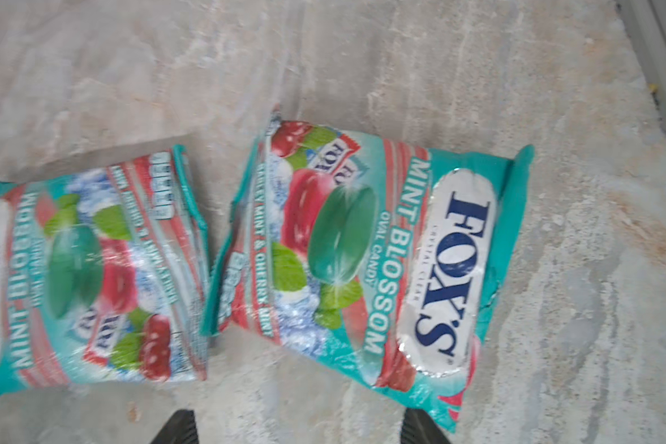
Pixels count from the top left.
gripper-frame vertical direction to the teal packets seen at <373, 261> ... Down.
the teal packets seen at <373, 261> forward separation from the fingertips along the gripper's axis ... 10.6 centimeters.
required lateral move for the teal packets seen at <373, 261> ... Right.
